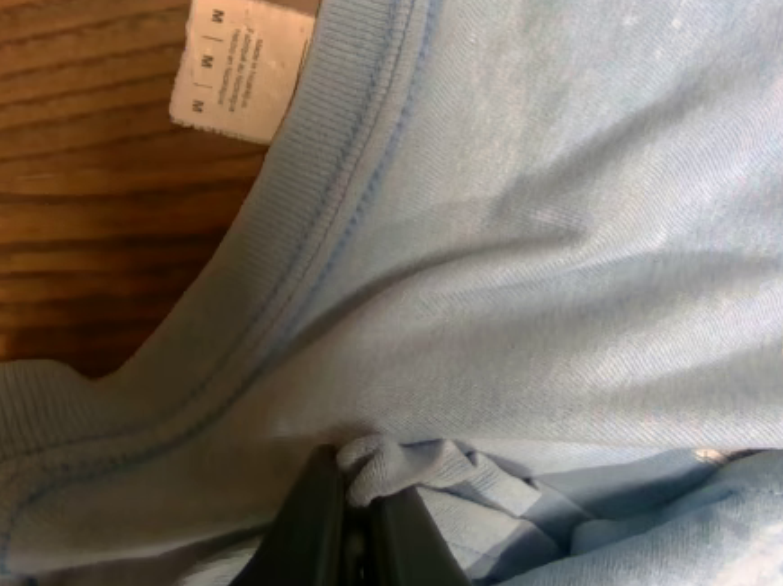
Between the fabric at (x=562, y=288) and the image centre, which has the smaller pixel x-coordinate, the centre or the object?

the centre

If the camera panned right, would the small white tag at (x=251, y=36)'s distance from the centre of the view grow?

yes

